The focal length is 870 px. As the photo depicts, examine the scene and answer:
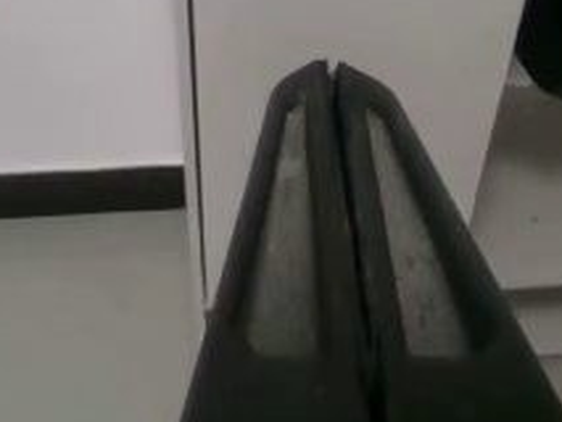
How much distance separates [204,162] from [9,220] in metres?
0.44

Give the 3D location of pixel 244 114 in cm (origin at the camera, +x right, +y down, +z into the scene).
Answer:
(-2.4, -6.5, 57.4)

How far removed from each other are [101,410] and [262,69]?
41.7cm

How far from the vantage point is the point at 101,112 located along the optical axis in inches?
34.64

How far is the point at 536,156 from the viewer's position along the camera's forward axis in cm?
88.0

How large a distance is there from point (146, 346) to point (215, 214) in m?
0.28

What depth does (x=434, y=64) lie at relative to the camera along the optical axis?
573mm

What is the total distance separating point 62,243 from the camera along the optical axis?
3.101 feet

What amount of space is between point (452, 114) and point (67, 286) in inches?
18.86

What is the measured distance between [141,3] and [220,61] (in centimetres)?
28.6

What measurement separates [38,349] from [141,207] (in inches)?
7.66

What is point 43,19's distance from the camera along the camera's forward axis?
2.602ft

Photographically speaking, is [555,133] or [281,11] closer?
[281,11]

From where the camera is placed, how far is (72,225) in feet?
3.16

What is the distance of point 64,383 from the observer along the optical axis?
0.84 m

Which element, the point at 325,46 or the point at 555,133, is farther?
the point at 555,133

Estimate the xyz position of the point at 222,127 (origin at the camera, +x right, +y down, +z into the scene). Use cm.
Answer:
(-3.9, -5.7, 58.1)

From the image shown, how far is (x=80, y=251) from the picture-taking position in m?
0.94

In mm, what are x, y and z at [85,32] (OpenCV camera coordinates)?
(-185, -170, 808)

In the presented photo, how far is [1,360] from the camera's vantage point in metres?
0.85
